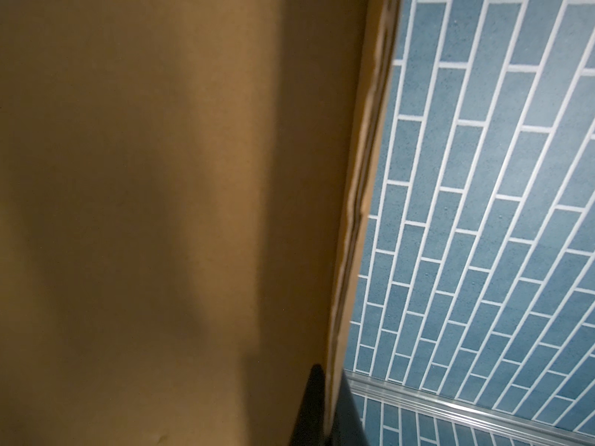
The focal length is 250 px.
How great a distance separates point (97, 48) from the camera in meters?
0.09

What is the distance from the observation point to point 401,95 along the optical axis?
0.35 m

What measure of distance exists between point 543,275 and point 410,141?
12.23 inches

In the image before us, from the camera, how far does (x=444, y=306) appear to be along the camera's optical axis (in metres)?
0.46

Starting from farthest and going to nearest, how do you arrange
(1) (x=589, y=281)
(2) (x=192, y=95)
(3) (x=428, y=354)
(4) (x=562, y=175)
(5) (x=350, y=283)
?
(3) (x=428, y=354) > (1) (x=589, y=281) > (4) (x=562, y=175) > (2) (x=192, y=95) > (5) (x=350, y=283)

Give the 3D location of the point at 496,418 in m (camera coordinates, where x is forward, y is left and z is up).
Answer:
(0.520, -0.463, -0.425)

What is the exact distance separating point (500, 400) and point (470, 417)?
0.250 feet

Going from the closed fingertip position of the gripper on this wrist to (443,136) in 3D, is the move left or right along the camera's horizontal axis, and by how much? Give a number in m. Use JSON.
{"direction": "right", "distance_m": 0.207}

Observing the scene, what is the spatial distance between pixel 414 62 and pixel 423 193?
0.17m

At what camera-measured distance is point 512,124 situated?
31.8cm

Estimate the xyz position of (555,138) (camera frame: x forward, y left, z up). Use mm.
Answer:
(307, -347, 107)

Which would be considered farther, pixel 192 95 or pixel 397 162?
pixel 397 162

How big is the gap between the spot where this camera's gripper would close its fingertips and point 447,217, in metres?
0.39

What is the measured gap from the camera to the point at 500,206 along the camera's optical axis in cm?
36.1

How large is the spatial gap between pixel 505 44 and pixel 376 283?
391 millimetres

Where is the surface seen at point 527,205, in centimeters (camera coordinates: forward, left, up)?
(34.7, -34.9, 2.6)

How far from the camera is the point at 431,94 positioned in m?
0.34

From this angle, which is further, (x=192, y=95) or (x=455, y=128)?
(x=455, y=128)

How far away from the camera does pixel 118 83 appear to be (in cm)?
8.9

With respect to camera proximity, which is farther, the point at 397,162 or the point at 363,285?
the point at 363,285

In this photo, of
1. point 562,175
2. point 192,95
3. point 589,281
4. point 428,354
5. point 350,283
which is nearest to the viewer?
point 350,283

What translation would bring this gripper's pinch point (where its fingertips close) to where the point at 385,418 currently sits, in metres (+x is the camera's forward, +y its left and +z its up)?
(0.464, -0.199, -0.376)

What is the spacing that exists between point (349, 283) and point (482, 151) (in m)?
0.40

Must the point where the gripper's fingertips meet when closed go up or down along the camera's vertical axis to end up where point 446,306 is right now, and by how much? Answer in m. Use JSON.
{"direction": "down", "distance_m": 0.099}

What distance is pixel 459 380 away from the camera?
527 mm

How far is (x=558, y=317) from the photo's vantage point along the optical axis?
0.39m

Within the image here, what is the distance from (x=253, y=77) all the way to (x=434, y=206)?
15.62 inches
